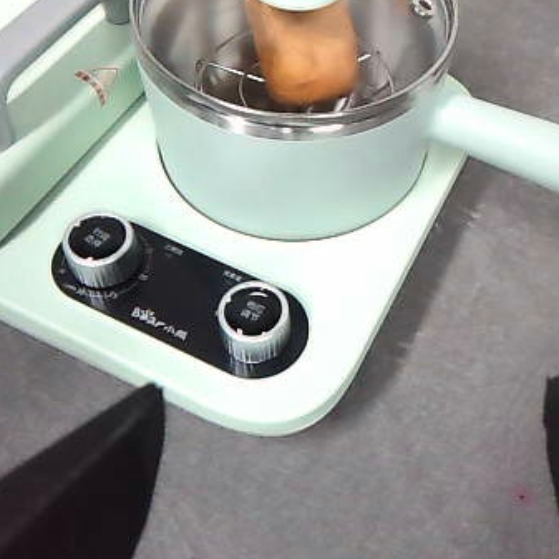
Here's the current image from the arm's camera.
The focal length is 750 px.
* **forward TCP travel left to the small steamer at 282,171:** 22.4 centimeters
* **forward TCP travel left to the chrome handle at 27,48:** 26.1 centimeters
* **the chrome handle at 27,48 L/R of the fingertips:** left
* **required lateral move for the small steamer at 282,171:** left
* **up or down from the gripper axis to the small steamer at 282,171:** down
